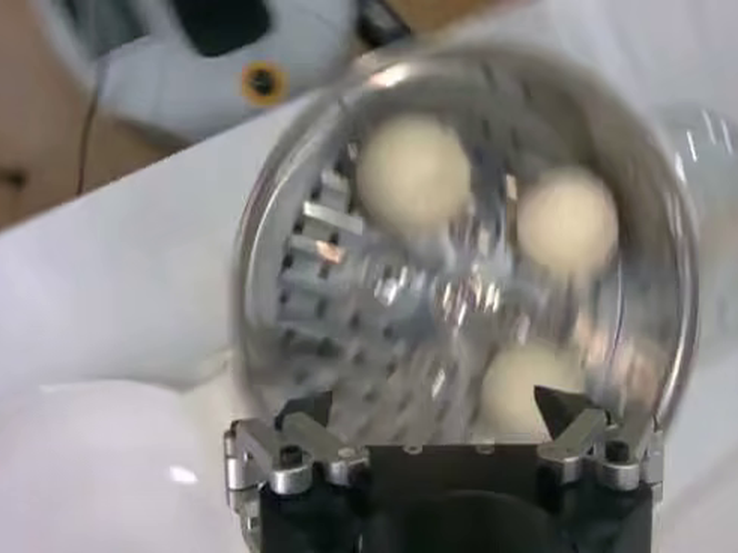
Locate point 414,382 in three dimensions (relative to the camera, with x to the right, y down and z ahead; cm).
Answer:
(3.2, 7.4, 34.5)

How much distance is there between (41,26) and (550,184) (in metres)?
1.295

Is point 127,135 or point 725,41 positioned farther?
point 127,135

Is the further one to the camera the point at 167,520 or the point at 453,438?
the point at 167,520

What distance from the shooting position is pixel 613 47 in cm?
54.2

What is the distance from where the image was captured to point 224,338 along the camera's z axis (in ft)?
1.525

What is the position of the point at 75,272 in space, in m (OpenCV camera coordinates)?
(-0.248, -0.003, 0.443)

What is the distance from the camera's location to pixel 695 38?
56.3 centimetres

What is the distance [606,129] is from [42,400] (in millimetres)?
476

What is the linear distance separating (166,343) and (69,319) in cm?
7.8

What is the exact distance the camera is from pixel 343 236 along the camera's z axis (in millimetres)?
334

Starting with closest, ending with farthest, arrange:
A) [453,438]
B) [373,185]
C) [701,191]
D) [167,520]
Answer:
1. [373,185]
2. [453,438]
3. [167,520]
4. [701,191]

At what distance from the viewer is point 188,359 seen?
0.458m

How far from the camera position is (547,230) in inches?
12.99

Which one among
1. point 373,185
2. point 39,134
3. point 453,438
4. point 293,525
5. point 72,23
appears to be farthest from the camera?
point 39,134

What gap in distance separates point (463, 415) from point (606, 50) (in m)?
0.451

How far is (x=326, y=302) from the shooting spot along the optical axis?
0.334 m

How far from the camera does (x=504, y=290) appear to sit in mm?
355

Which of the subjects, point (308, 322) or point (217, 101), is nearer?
point (308, 322)

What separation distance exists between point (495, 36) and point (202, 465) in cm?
51.0

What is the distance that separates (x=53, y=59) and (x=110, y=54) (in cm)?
34.1

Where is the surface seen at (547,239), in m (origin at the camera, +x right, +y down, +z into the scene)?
(0.123, -0.025, 0.330)

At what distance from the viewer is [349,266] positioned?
33.5 centimetres
